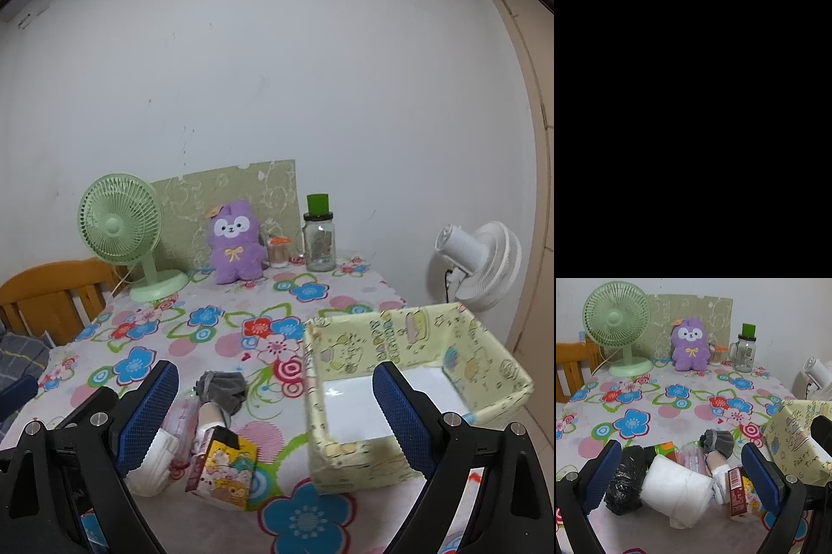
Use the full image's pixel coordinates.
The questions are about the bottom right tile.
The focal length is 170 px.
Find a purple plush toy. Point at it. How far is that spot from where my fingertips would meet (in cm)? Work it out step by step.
Where the fingertips would meet: at (679, 440), depth ≈ 13.1 cm
Purple plush toy: at (691, 343), depth ≈ 58.2 cm
Ahead = object depth - fingertip depth = 58.2 - 13.1 = 45.1 cm
Right of the fingertips ≈ 3.9 cm
Down from the fingertips ≈ -21.9 cm
Distance = √(ahead² + right² + down²) = √(45.1² + 3.9² + (-21.9)²) = 50.3 cm
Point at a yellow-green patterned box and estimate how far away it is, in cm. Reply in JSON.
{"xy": [797, 445], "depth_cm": 19.0}
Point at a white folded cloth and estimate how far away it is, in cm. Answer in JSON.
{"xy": [675, 486], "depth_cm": 18.4}
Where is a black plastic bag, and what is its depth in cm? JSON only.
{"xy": [623, 481], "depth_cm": 18.3}
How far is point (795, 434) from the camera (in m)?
0.198
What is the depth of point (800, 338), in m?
0.681
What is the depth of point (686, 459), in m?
0.258
